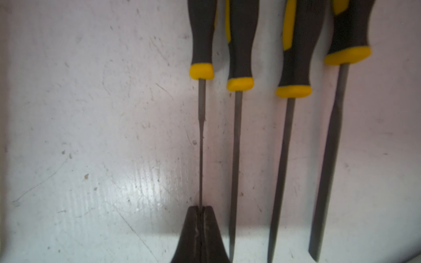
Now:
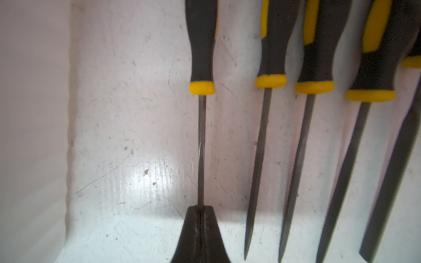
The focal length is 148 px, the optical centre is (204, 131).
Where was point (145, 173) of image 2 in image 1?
[85, 178]
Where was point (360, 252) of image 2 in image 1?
[309, 251]
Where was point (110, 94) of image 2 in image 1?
[44, 96]
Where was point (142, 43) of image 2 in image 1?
[73, 45]
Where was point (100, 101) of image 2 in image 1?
[33, 104]
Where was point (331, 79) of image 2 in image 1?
[251, 76]
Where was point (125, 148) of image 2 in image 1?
[63, 153]
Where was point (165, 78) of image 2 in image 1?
[99, 79]
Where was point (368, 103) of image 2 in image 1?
[293, 99]
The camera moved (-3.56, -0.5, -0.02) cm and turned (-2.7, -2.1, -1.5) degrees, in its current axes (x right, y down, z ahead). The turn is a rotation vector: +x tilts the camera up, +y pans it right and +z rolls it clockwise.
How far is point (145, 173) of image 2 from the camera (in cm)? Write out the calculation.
Match in image 1: (85, 178)
Lens distortion: small
Corrected for the turn = (85, 178) rotated by (2.7, 2.1, 1.5) degrees = (94, 166)
Shift in x = 94 - 145 = -51 px
Pixels from centre = 94 - 204 = -110 px
Depth = (focal length · move right - pixels from centre · move ahead) / shift = (148 · (-3.56) - (-110) · (-0.02)) / (-51) = (-526.88 - 2.2) / (-51) = -529.08 / (-51) = 10.4 cm
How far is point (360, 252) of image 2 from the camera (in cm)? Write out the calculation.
Match in image 1: (309, 251)
Lens distortion: small, but non-square pixels can throw off triangulation
Depth by eye ≈ 10.5 cm
